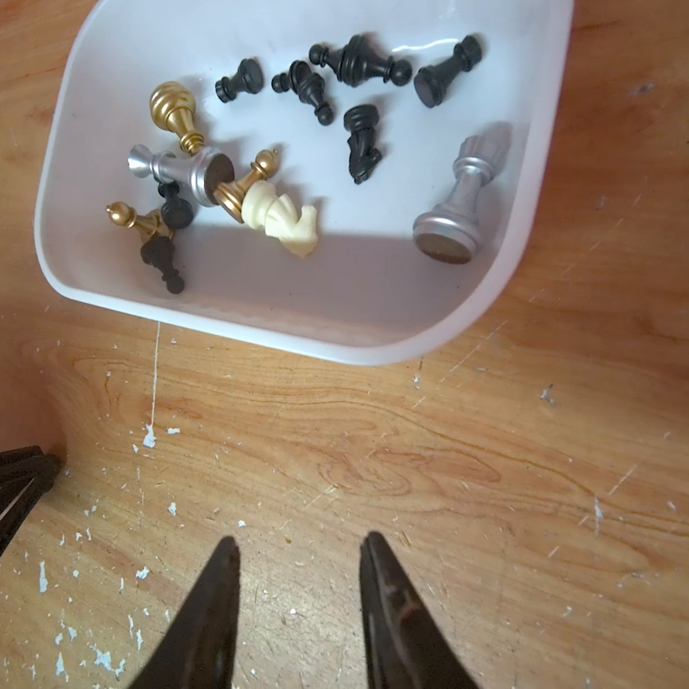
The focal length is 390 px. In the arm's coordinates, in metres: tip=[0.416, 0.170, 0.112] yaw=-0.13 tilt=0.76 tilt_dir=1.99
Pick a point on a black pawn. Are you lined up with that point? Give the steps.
Black pawn: at (435, 77)
Spot straight below the gripper: (396, 486)
Gap right in the image ≈ 0.029 m
Gap up in the image ≈ 0.172 m
Image right, in the arm's axes = (cos(yaw), sin(yaw)) = (cos(-0.13), sin(-0.13)) = (0.992, -0.130)
Image up, in the arm's axes = (-sin(yaw), cos(yaw)) = (0.130, 0.992)
Move = gap right * image right + gap up * image up = 0.029 * (0.992, -0.130) + 0.172 * (0.130, 0.992) = (0.051, 0.167) m
Target = tip + move = (0.416, 0.170) + (0.051, 0.167) = (0.467, 0.337) m
Distance to move = sqrt(0.051^2 + 0.167^2) = 0.175 m
Lined up (within 0.02 m)? 0.175 >= 0.02, so no
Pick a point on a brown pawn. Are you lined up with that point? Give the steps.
Brown pawn: at (266, 163)
Spot straight below the gripper: (396, 486)
Gap right in the image ≈ -0.064 m
Gap up in the image ≈ 0.159 m
Image right, in the arm's axes = (cos(yaw), sin(yaw)) = (cos(-0.13), sin(-0.13)) = (0.992, -0.130)
Image up, in the arm's axes = (-sin(yaw), cos(yaw)) = (0.130, 0.992)
Move = gap right * image right + gap up * image up = -0.064 * (0.992, -0.130) + 0.159 * (0.130, 0.992) = (-0.043, 0.166) m
Target = tip + move = (0.416, 0.170) + (-0.043, 0.166) = (0.373, 0.336) m
Distance to move = sqrt((-0.043)^2 + 0.166^2) = 0.171 m
Lined up (within 0.02 m)? 0.171 >= 0.02, so no
